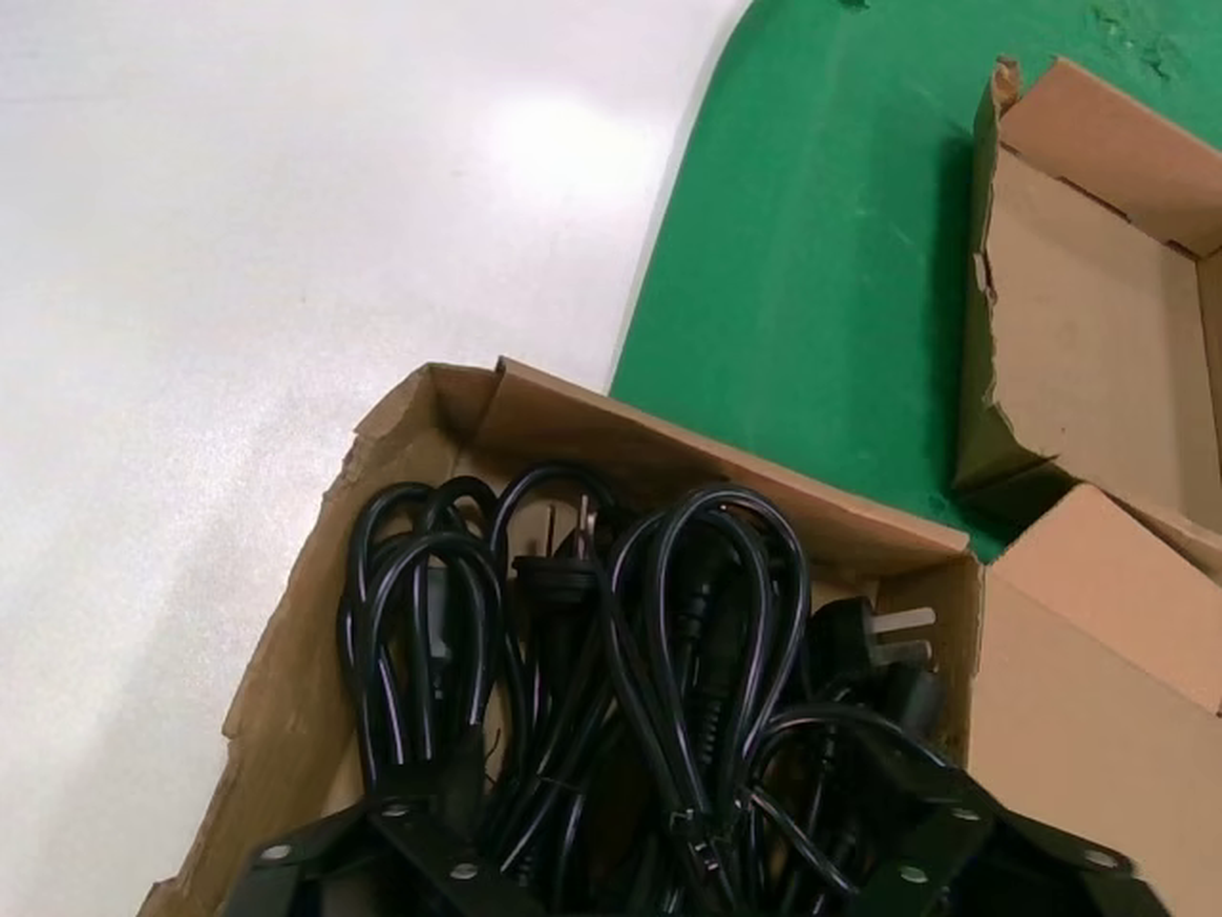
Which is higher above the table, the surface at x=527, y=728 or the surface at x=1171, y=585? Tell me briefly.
It's the surface at x=1171, y=585.

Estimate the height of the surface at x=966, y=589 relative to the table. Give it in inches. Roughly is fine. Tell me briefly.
It's 2 in up.

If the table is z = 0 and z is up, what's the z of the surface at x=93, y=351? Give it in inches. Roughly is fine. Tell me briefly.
It's 0 in up.

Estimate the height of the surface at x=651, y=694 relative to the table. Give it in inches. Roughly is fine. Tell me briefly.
It's 3 in up.

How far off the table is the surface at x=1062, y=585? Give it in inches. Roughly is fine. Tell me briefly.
Its height is 2 in.

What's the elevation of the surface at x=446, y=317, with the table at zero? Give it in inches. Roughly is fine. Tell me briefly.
Its height is 0 in.

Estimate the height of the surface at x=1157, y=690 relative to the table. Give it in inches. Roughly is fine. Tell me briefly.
It's 1 in up.

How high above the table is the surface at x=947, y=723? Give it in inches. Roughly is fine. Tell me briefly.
It's 2 in up.

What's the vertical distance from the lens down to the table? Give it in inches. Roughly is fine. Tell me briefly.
The camera is at 10 in.

